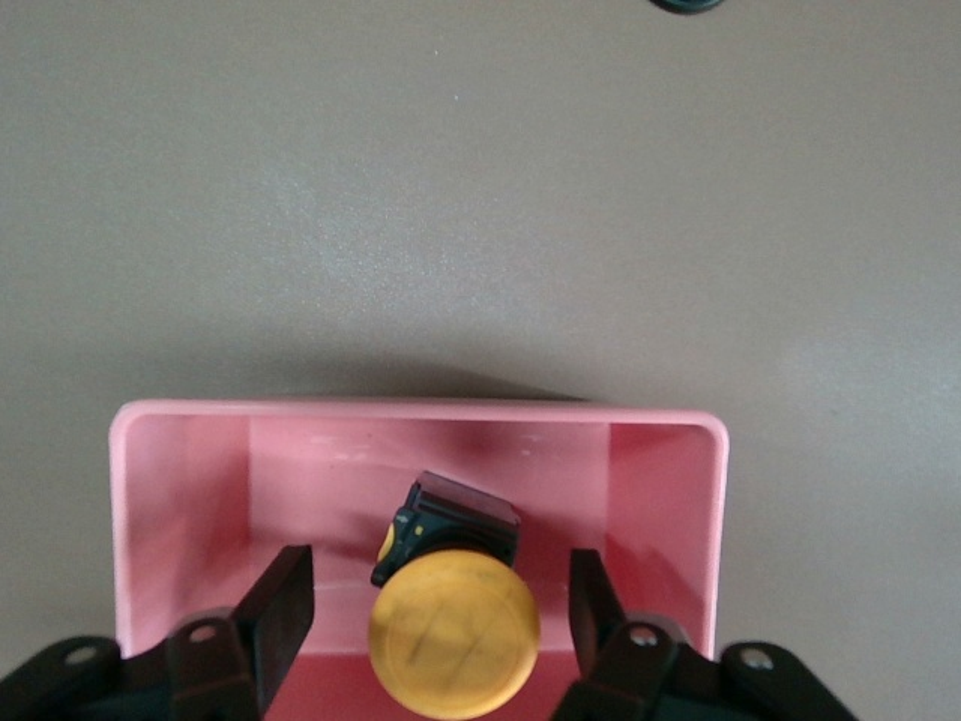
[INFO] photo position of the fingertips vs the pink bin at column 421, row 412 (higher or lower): lower
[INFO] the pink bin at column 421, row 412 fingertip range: 55 mm
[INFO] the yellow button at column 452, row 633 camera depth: 126 mm
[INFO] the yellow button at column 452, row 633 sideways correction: right 4 mm
